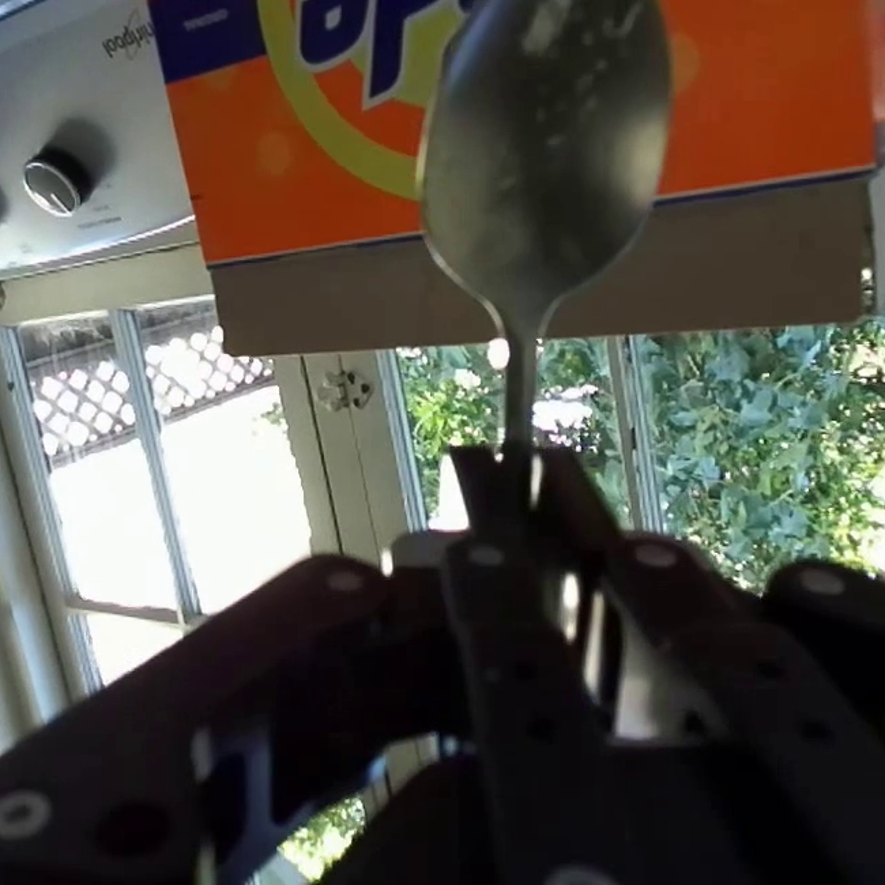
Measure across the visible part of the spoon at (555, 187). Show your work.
Actual size ≈ 3.5 cm
Endpoints: (421, 148), (647, 214)
Size in pixels = √((647 - 421)² + (214 - 148)²) = 235 px
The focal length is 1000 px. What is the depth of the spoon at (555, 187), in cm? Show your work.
Distance = focal length · actual size / size in pixels = 1000 · 3.5 / 235 = 14.9 cm
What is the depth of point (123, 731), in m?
0.094
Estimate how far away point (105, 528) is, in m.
1.935
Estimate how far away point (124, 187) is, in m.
0.728
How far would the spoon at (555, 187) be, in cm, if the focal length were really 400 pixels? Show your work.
Distance = focal length · actual size / size in pixels = 400 · 3.5 / 235 = 6.0 cm
